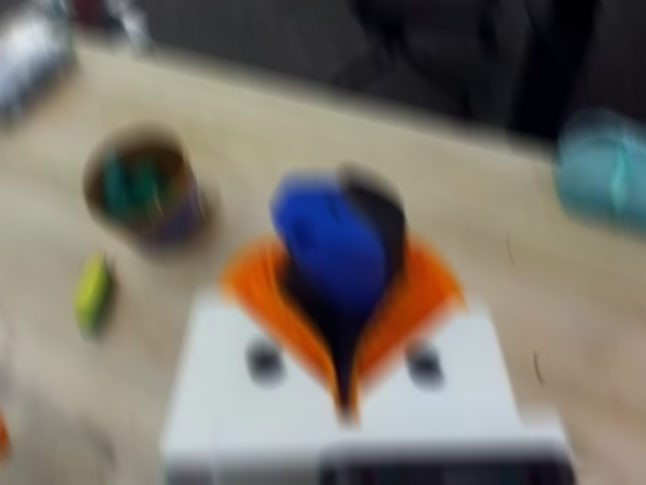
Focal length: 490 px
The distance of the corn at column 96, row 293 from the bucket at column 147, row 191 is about 15.0 cm.
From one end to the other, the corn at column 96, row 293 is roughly 9.1 cm.
